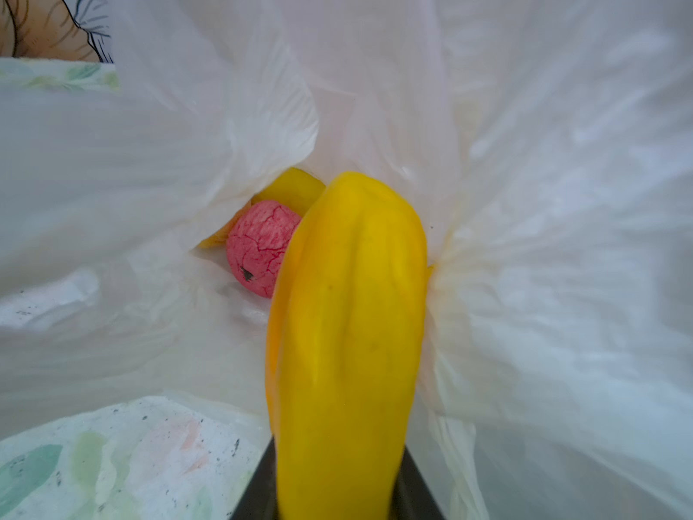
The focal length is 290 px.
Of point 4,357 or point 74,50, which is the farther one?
point 74,50

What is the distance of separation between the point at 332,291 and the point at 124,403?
0.649ft

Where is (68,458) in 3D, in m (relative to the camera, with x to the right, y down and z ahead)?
(-0.165, 0.109, 0.160)

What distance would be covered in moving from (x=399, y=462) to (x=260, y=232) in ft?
0.583

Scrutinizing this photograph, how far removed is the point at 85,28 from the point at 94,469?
50.6 centimetres

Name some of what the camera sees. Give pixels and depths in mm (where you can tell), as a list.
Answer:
- cracked pink-red ball (258,248): 212 mm
- smooth yellow oblong toy fruit (347,315)

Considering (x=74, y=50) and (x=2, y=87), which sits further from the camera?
(x=74, y=50)

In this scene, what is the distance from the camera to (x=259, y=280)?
220mm

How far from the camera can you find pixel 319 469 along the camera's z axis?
0.197 ft

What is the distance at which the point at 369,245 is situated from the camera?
3.04 inches

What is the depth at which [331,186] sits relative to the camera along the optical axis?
3.29 inches

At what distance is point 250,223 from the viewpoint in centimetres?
21.7

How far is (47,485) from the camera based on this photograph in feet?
0.496

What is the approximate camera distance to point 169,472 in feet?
0.552

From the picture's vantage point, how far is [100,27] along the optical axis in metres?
0.398

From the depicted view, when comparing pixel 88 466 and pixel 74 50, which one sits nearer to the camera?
pixel 88 466

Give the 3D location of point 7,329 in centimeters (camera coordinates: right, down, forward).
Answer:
(-22.7, 4.3, 18.4)

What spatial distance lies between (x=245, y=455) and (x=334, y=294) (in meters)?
0.171
